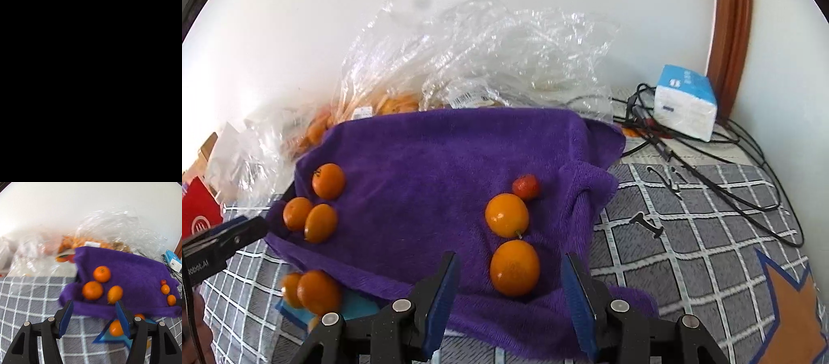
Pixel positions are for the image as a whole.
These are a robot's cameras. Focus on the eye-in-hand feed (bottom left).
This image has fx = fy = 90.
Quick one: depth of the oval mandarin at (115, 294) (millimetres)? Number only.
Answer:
174
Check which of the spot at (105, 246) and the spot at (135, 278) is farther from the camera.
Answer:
spot at (105, 246)
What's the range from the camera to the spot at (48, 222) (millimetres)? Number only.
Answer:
323
